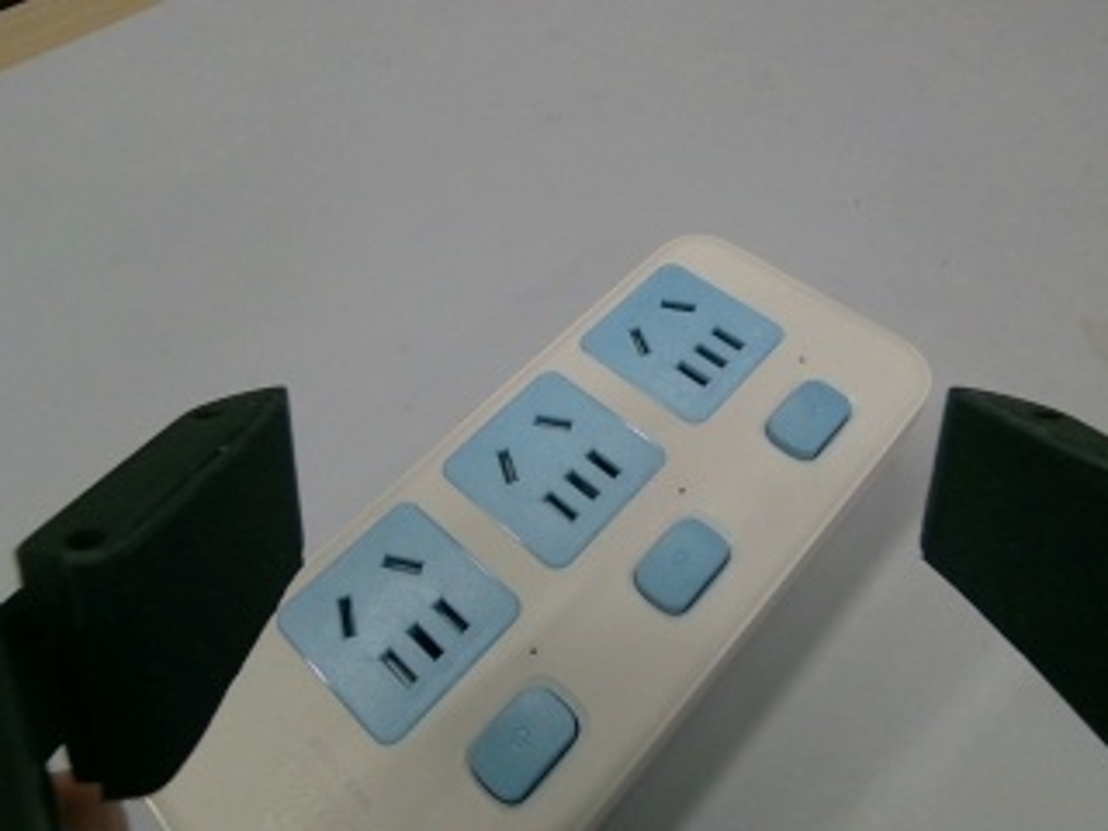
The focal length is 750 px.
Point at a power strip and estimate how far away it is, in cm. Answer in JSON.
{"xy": [514, 621], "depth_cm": 13.6}
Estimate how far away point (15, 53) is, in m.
0.323
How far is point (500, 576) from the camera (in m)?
0.140
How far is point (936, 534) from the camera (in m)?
0.098
